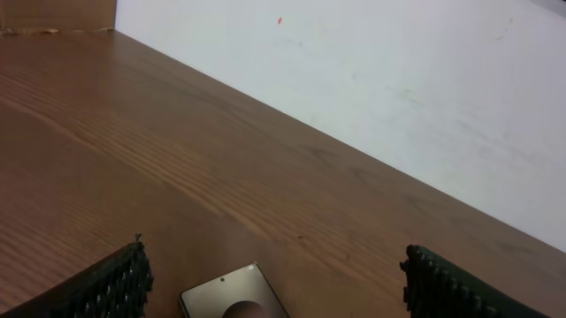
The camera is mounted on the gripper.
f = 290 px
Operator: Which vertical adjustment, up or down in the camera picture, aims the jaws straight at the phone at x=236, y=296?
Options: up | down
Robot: down
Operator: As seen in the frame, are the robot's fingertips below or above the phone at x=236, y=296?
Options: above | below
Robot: above
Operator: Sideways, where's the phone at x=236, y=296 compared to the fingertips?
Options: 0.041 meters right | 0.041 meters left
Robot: 0.041 meters left
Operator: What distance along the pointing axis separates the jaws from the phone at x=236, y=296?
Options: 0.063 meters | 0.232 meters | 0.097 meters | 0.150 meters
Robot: 0.097 meters
